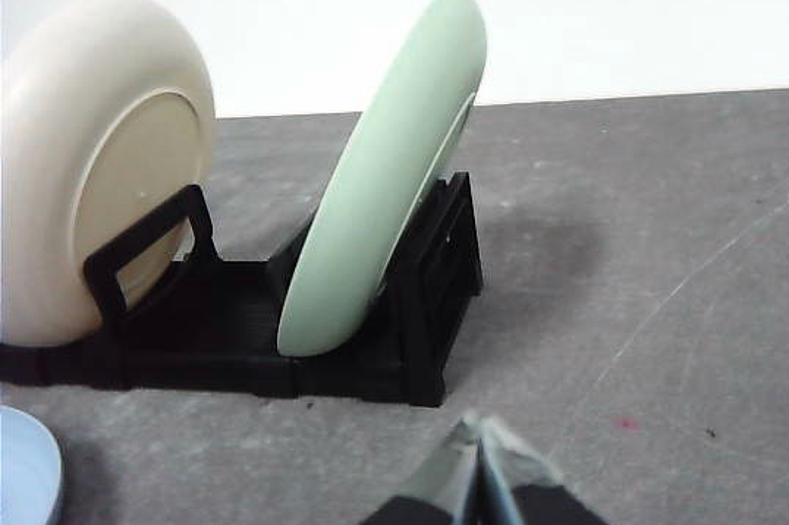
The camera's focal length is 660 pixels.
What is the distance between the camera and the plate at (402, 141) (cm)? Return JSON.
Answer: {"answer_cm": 24.3}
